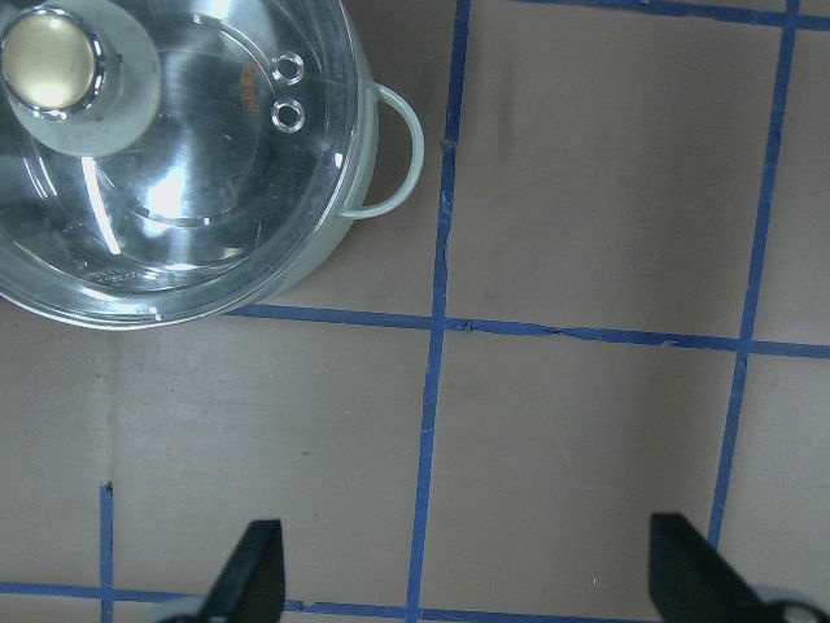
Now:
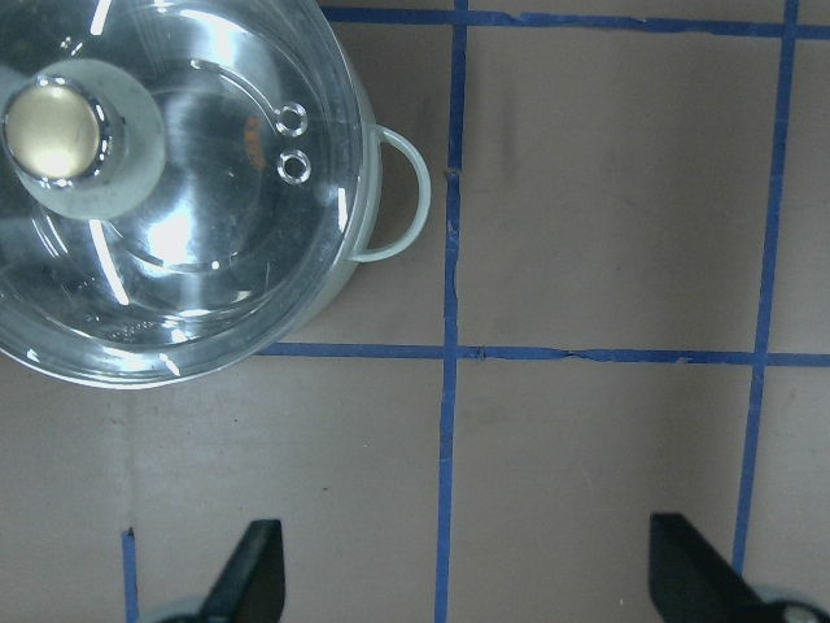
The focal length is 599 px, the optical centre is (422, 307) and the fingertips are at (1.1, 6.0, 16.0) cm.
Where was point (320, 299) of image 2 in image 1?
[310, 255]
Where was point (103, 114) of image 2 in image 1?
[99, 49]
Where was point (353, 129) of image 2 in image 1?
[349, 83]
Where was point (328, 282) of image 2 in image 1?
[318, 236]
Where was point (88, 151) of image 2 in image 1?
[82, 83]
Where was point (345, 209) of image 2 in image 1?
[338, 162]
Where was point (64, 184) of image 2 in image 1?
[56, 115]
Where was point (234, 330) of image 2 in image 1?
[221, 279]
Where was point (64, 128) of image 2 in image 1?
[60, 58]
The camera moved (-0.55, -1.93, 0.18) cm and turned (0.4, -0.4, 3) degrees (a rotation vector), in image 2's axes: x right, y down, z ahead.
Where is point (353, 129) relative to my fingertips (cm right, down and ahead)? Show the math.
Match in image 1: (349, 83)
Lens distortion: small
Without the rotation = (349, 83) rotated by (-0.4, 0.4, -3) degrees = (342, 92)
Disparity in y = 92 - 129 = -37 px
Pixels from centre = 92 - 307 = -215 px
Depth = (focal length · move down - pixels from centre · move ahead) / disparity = (599 · (-1.93) - (-215) · 0.18) / (-37) = (-1156.07 - (-38.7)) / (-37) = -1117.37 / (-37) = 30.2 cm
Right of the camera = (x - centre x) · depth / focal length = (353 - 422) · 30.2 / 599 = -3.5 cm
Down from the camera = (y - centre y) · depth / focal length = (129 - 307) · 30.2 / 599 = -9.0 cm
From the fingertips = (right, down, depth) - fingertips = (-3.5, -9.0, 30.2) - (1.1, 6.0, 16.0) = (-4.6, -15.0, 14.2) cm
Between the fingers? no
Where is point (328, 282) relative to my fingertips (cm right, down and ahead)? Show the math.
Match in image 1: (318, 236)
Lens distortion: small
Without the rotation = (318, 236) rotated by (-0.4, 0.4, -3) degrees = (319, 246)
Disparity in y = 246 - 282 = -36 px
Pixels from centre = 246 - 307 = -61 px
Depth = (focal length · move down - pixels from centre · move ahead) / disparity = (599 · (-1.93) - (-61) · 0.18) / (-36) = (-1156.07 - (-10.98)) / (-36) = -1145.09 / (-36) = 31.8 cm
Right of the camera = (x - centre x) · depth / focal length = (328 - 422) · 31.8 / 599 = -5.0 cm
Down from the camera = (y - centre y) · depth / focal length = (282 - 307) · 31.8 / 599 = -1.3 cm
From the fingertips = (right, down, depth) - fingertips = (-5.0, -1.3, 31.8) - (1.1, 6.0, 16.0) = (-6.1, -7.3, 15.8) cm
Between the fingers? no
